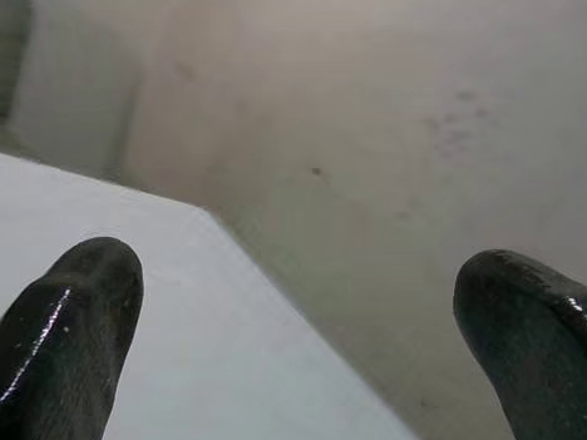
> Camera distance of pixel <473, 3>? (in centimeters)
78.4 centimeters
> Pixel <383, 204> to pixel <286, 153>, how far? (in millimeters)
243 millimeters
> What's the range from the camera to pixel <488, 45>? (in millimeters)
769 millimeters
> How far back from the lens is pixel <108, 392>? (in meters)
0.082 meters
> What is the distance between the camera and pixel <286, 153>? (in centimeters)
95.0 centimeters
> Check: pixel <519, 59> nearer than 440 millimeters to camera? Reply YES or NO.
NO
